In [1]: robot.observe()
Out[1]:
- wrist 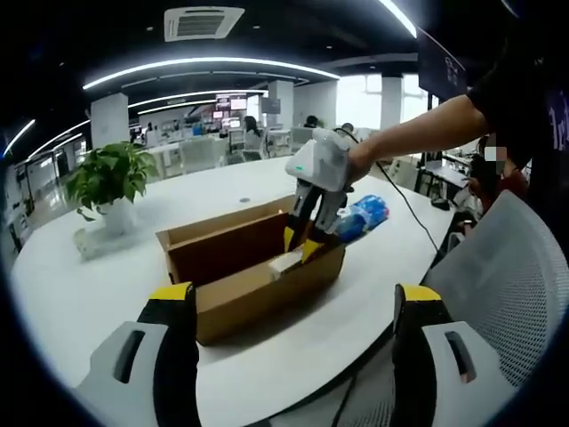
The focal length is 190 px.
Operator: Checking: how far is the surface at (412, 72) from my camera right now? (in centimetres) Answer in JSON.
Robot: {"result_cm": 332.2}
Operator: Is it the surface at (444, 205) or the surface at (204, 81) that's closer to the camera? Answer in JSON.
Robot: {"result": "surface at (444, 205)"}
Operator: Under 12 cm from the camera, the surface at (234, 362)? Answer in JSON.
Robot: {"result": false}
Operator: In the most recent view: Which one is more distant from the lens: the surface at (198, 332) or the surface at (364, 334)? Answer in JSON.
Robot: {"result": "surface at (364, 334)"}
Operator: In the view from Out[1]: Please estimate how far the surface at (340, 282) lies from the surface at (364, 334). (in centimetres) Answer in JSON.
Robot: {"result_cm": 12.3}
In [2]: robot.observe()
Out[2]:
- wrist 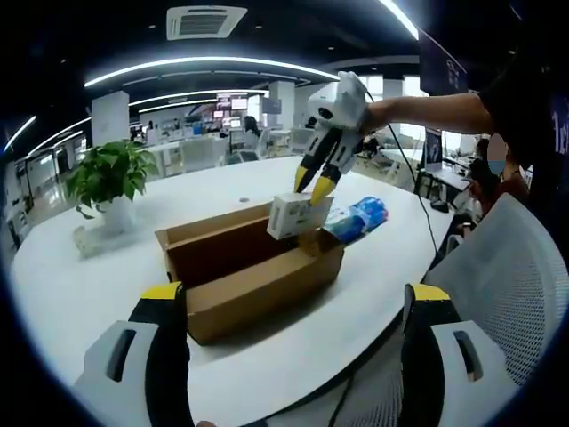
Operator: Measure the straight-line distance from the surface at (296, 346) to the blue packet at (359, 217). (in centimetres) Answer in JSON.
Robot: {"result_cm": 35.2}
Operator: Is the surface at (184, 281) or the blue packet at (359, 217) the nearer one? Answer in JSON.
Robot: {"result": "surface at (184, 281)"}
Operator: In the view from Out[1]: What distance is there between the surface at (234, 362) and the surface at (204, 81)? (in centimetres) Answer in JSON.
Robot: {"result_cm": 672.1}
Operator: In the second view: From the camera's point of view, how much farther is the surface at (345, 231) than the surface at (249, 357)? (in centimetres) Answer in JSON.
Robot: {"result_cm": 24.4}
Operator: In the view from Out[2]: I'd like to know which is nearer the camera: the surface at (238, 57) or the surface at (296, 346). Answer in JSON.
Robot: {"result": "surface at (296, 346)"}
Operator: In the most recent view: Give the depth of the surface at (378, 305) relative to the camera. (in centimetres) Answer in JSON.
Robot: {"result_cm": 28.8}
